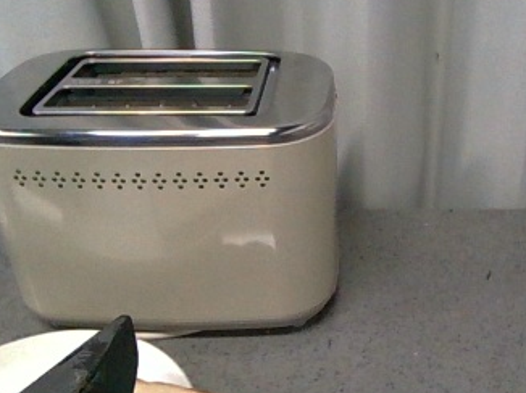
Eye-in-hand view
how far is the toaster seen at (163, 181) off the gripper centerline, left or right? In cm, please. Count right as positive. -12.1
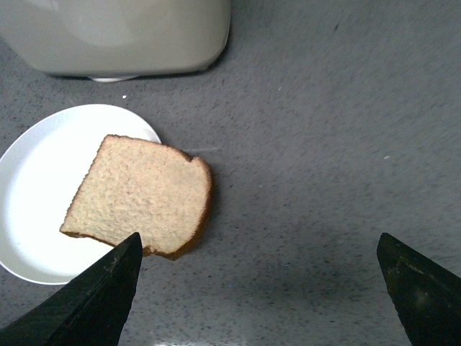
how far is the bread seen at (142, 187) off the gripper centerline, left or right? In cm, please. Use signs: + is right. -8.9
